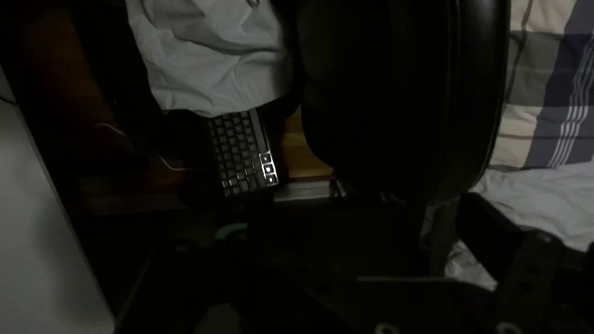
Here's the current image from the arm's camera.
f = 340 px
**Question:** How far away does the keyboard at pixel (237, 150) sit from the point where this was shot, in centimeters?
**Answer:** About 73.6 cm.

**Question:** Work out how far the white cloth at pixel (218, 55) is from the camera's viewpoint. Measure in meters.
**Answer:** The depth is 0.733 m.

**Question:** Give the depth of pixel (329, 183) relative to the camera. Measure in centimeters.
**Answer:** Around 149.0 cm.

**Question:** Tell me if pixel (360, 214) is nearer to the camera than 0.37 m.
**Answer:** no

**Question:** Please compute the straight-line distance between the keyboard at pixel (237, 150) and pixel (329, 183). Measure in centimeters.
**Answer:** Best guess: 80.7 cm.

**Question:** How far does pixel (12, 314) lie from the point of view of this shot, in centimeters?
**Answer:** The depth is 78.0 cm.

